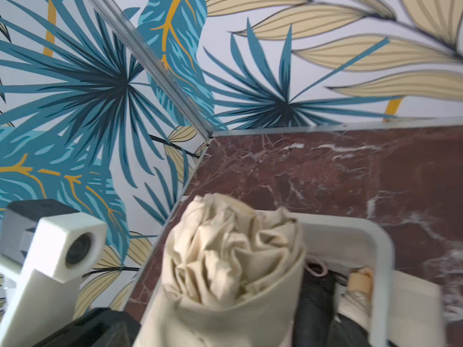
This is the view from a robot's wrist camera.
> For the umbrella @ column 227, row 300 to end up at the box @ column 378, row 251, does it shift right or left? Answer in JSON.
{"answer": "right"}
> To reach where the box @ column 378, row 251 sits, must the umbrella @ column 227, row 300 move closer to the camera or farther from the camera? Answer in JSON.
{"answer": "farther"}
